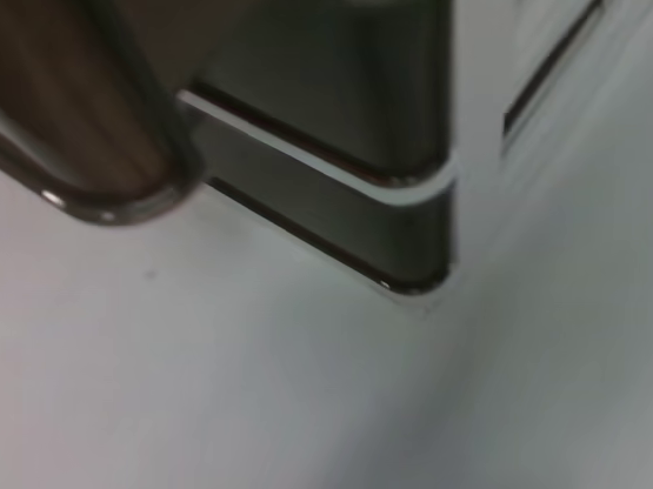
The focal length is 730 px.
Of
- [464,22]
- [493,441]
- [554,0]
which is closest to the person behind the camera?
[464,22]

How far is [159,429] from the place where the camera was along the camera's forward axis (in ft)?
1.058

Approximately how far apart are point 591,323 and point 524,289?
31 mm

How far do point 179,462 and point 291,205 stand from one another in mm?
122

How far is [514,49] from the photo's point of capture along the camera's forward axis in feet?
0.723

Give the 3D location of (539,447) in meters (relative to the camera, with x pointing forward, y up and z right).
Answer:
(0.304, -0.083, 0.087)

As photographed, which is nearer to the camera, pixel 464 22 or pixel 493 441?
pixel 464 22

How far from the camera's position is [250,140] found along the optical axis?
0.268 m

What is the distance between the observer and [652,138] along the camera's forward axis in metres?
0.342

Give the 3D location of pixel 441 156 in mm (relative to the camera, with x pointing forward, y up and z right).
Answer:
(224, 27, 35)

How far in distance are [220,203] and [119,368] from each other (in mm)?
90

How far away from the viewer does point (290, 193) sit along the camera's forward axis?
295 millimetres

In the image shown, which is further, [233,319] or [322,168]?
[233,319]

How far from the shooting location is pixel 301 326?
330 mm

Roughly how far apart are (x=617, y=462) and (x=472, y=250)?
102 mm

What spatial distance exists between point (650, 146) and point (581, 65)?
49 millimetres

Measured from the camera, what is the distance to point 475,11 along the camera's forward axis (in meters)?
0.180

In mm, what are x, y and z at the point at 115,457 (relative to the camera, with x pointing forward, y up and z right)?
(321, -94, -92)

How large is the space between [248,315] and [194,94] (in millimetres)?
113

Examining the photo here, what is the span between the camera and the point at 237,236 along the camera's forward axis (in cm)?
34.7

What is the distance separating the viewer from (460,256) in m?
0.301

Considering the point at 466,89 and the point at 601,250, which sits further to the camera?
the point at 601,250

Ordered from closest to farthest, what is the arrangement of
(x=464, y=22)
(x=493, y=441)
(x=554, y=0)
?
(x=464, y=22), (x=554, y=0), (x=493, y=441)
